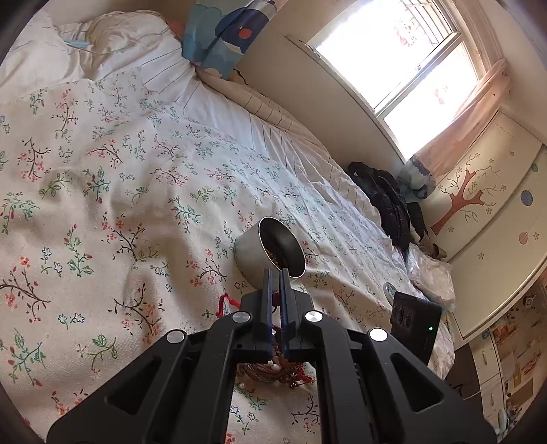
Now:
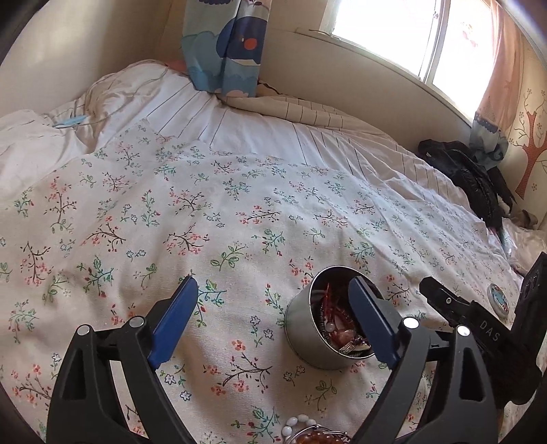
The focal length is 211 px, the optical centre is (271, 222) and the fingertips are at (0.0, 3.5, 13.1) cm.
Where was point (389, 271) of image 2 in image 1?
[305, 238]
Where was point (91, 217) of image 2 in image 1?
[88, 136]
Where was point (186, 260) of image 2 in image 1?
[174, 188]
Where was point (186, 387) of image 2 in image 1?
[168, 281]
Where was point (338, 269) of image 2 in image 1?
[275, 221]
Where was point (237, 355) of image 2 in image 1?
[208, 258]
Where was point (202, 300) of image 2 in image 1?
[186, 216]
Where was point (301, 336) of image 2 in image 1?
[247, 259]
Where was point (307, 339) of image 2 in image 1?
[253, 261]
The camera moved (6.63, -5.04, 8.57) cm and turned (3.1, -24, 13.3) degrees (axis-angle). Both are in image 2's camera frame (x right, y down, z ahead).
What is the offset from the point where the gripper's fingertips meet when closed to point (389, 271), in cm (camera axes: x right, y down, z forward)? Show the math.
Same point in image 1: (305, 238)
Lens distortion: too large to triangulate
Depth ≈ 25.0 cm
Right of the camera ≈ 16.0 cm
Down from the camera ≈ 6.6 cm
From the fingertips = (right, down, depth) - fingertips = (16.0, 6.6, 25.0) - (0.0, 3.5, 13.1) = (16.0, 3.1, 11.9) cm
If I closed now, would that point be between the fingertips? no
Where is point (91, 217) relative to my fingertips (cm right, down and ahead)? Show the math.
Same point in image 1: (88, 136)
Lens distortion: too large to triangulate
Depth ≈ 21.0 cm
Right of the camera ≈ -24.7 cm
Down from the camera ≈ -0.7 cm
From the fingertips = (right, down, depth) - fingertips = (-24.7, -0.7, 21.0) - (0.0, 3.5, 13.1) = (-24.7, -4.2, 7.9) cm
If I closed now, would that point be between the fingertips? no
